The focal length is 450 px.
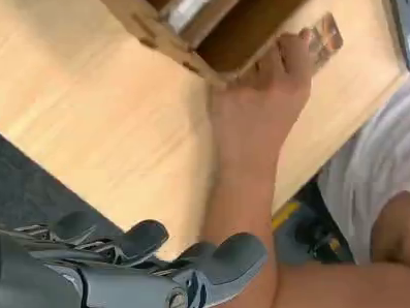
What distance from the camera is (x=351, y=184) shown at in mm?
714

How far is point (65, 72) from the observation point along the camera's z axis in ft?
1.183

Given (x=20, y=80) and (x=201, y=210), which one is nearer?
(x=20, y=80)

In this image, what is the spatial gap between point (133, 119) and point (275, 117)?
14.0 cm

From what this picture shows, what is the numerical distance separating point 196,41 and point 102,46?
0.427 feet

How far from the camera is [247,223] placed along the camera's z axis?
0.494 meters

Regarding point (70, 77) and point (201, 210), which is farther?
point (201, 210)

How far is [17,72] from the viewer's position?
33.6cm

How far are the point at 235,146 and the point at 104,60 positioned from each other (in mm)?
164

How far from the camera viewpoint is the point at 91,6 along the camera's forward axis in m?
0.350

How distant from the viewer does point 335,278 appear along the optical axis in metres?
0.581

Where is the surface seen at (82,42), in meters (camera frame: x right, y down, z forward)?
(-0.102, -0.092, 0.358)

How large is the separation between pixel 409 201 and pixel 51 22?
1.717 ft

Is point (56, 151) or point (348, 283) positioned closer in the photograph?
point (56, 151)

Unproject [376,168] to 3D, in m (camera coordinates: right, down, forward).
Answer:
(0.243, 0.020, 0.693)

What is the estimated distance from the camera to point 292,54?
45.8cm

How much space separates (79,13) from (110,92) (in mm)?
78

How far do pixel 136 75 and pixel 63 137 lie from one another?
0.286 feet

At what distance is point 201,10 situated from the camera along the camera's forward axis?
0.282 m

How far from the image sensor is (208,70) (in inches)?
11.20

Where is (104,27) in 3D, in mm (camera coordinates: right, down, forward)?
(-84, -106, 364)
